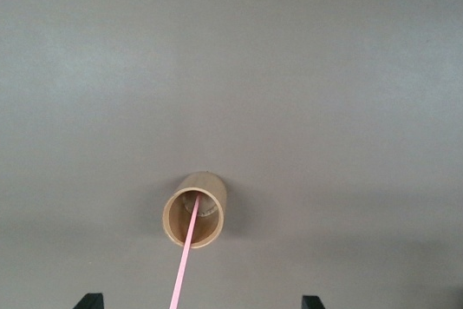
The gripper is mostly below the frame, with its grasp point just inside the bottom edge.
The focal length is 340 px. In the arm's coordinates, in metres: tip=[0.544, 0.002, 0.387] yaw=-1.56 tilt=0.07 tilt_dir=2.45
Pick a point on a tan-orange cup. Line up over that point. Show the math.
Tan-orange cup: at (210, 185)
Where the gripper would land: (229, 177)
Gap right in the image ~ -0.025 m
Gap up in the image ~ 0.002 m
Image right, in the arm's axes = (cos(yaw), sin(yaw)) = (cos(-1.56), sin(-1.56)) = (0.011, -1.000)
Image up, in the arm's axes = (-sin(yaw), cos(yaw)) = (1.000, 0.011)
Move = gap right * image right + gap up * image up = -0.025 * (0.011, -1.000) + 0.002 * (1.000, 0.011) = (0.002, 0.025) m
Goal = tip + move = (0.544, 0.002) + (0.002, 0.025) = (0.546, 0.027) m
Distance to move = sqrt(0.002**2 + 0.025**2) = 0.025 m
Lined up before the move (within 0.02 m)? 0.025 >= 0.02, so no
